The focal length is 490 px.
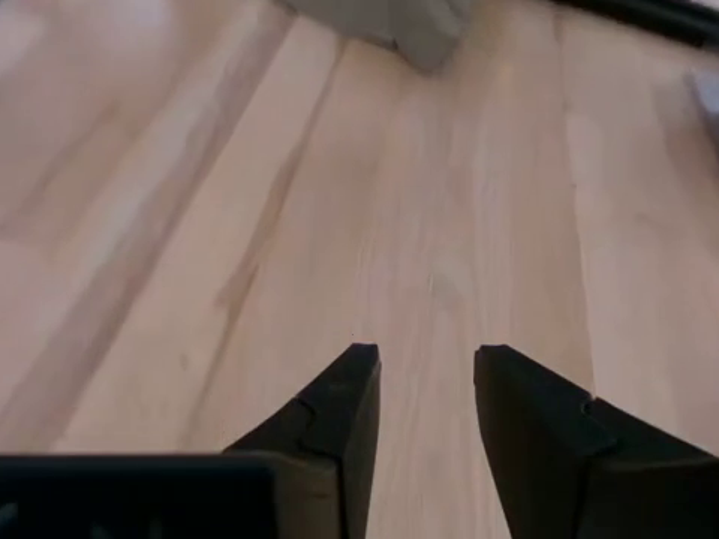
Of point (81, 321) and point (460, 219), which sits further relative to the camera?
point (460, 219)

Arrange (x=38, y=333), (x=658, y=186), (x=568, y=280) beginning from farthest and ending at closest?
1. (x=658, y=186)
2. (x=568, y=280)
3. (x=38, y=333)

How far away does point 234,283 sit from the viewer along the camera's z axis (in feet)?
0.788

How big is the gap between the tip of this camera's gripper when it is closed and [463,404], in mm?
129

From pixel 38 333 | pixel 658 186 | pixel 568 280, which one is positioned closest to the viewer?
pixel 38 333

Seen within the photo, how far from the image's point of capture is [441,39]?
0.366 meters

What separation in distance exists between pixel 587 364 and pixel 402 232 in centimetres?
12.3

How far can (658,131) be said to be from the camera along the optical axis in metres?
0.403

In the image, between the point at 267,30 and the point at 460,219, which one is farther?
the point at 267,30

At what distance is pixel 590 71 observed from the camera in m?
0.439

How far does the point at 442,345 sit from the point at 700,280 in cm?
19.4

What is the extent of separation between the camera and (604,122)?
0.394m

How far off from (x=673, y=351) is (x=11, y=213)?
0.355m

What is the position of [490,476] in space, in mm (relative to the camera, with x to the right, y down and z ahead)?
(57, 90, 208)

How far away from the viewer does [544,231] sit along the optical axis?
304 millimetres

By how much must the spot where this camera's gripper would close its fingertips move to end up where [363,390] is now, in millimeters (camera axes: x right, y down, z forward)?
(-15, 0, -30)

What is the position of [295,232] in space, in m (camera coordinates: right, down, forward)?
(-0.034, -0.020, 0.266)

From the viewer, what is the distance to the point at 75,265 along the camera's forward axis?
0.754 ft

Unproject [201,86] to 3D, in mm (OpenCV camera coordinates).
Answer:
(-102, -119, 320)

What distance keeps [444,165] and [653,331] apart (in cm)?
16.3

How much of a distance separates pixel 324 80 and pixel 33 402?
0.265 m

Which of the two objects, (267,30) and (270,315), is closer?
(270,315)

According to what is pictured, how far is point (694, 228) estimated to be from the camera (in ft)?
1.102

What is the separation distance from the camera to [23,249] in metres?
0.230

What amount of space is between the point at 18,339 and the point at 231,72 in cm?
21.4

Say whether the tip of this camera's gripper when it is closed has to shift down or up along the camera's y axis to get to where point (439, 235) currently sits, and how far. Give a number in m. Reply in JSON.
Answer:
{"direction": "up", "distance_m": 0.040}

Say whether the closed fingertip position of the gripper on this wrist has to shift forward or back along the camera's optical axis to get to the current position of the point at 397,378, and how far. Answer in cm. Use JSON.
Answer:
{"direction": "forward", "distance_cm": 11.9}
